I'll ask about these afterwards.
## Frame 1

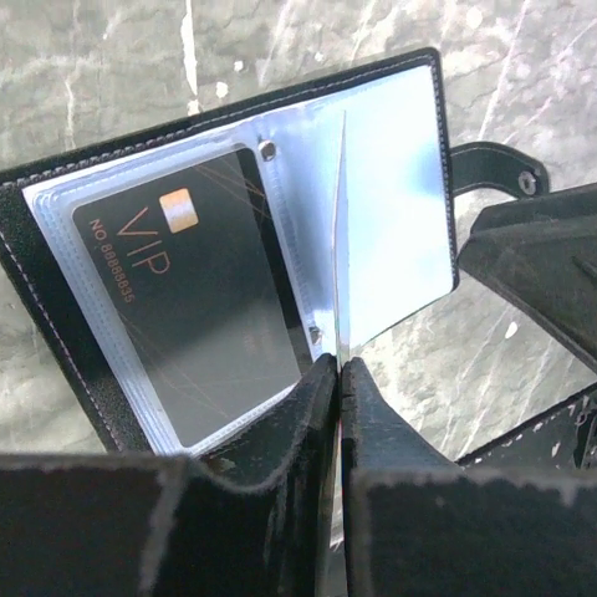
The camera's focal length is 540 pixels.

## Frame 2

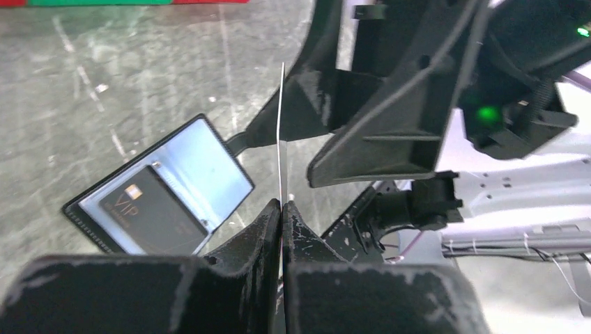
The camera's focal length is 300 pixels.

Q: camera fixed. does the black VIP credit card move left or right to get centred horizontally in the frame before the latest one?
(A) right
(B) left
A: A
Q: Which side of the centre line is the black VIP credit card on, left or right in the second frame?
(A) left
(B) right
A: A
